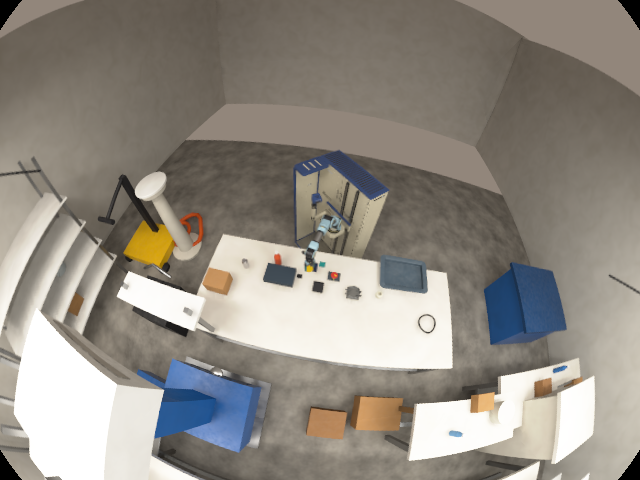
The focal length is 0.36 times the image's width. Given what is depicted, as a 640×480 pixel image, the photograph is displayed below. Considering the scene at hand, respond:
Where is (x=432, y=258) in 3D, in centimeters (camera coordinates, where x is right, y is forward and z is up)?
(181.2, 340.9, -29.8)

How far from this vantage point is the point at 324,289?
209.8cm

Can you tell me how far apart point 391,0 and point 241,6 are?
3.984 m

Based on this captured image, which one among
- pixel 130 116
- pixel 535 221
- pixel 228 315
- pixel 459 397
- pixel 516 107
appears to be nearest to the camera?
pixel 228 315

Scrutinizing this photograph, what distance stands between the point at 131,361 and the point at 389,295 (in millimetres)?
3408

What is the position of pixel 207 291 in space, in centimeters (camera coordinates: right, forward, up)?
(-106.9, 197.9, -49.0)

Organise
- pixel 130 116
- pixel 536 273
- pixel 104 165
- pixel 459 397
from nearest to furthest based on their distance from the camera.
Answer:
pixel 459 397 < pixel 536 273 < pixel 104 165 < pixel 130 116

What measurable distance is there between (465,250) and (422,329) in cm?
244.7

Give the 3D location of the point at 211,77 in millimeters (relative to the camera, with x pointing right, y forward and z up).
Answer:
(-3220, 5128, 4823)

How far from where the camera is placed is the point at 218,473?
146.9 centimetres

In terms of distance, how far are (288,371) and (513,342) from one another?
3413mm

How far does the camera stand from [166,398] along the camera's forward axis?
3.209 feet

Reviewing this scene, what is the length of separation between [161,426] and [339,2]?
25.399ft

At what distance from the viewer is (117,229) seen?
3.268 meters

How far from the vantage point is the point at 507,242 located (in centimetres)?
377.1

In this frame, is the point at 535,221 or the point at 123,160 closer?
the point at 123,160

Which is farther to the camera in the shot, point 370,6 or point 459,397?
point 370,6

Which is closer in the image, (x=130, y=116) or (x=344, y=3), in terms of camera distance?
(x=130, y=116)

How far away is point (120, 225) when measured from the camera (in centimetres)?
332.7

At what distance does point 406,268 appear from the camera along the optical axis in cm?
227.2

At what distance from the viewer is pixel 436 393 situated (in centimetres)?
221.1

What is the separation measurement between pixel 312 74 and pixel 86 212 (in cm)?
647.1

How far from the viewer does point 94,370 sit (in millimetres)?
398
